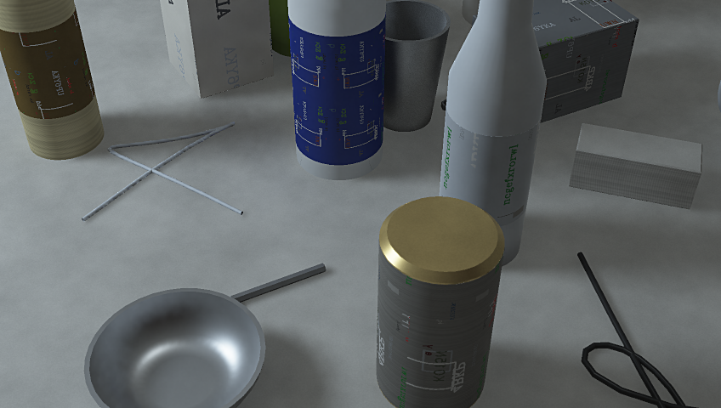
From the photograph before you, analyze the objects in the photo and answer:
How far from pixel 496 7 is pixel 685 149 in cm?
23.8

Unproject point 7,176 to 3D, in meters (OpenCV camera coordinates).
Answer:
(-0.275, -0.021, 0.694)

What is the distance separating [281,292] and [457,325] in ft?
0.56

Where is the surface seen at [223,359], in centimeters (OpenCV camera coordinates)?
(-8.5, 9.6, 55.2)

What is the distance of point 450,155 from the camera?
1.876ft

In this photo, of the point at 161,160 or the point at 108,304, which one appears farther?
the point at 161,160

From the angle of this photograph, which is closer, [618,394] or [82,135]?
[618,394]

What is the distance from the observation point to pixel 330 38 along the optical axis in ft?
2.00

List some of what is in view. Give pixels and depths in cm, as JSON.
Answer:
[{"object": "can", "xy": [436, 302], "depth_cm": 45.4}, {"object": "bowl", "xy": [176, 353], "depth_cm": 55.6}]

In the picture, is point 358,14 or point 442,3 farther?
point 442,3

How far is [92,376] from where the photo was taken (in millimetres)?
513

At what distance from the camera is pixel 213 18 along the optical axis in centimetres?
73.4

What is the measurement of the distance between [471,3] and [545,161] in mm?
223

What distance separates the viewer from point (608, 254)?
62.9cm

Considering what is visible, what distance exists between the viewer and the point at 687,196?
2.157ft

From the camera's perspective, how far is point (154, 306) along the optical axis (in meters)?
0.56

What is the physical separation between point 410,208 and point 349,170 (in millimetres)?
209

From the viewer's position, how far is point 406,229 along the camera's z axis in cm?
46.9
